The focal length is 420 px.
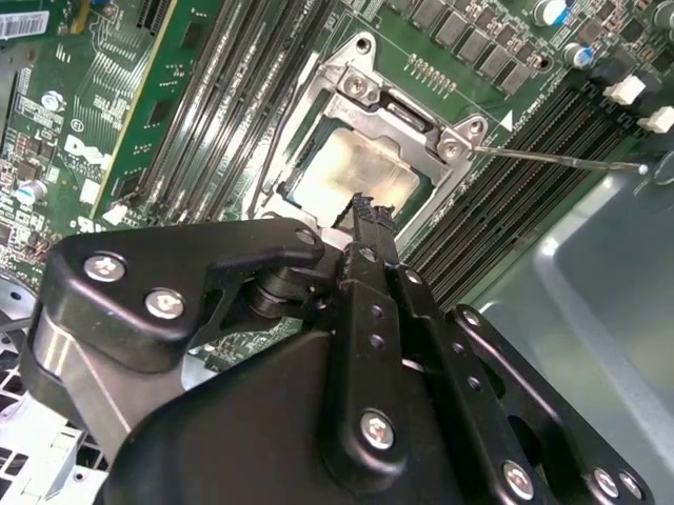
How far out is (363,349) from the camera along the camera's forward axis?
0.078 metres

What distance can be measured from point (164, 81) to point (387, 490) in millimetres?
138

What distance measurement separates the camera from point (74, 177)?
0.183 meters

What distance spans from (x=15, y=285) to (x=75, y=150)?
0.351ft

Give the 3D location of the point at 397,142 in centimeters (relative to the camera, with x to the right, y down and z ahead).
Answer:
(2.5, -4.3, 16.7)

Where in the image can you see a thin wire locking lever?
(558, 160)

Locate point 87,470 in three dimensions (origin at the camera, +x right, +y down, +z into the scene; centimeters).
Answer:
(-13.6, 12.1, 22.7)

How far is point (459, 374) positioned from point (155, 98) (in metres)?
0.129

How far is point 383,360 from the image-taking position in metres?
0.079

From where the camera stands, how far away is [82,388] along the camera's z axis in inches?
2.61

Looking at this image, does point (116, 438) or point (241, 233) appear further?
point (241, 233)

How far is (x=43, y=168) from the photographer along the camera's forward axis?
18.1cm

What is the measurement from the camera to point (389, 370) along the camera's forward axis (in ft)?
0.251

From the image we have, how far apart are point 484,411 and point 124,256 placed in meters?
0.071

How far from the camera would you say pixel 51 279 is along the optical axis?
2.59 inches

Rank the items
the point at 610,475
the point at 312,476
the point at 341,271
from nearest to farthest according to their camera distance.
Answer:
the point at 312,476 < the point at 610,475 < the point at 341,271

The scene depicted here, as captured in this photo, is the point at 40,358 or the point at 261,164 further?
the point at 261,164

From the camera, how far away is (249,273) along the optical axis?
96 millimetres
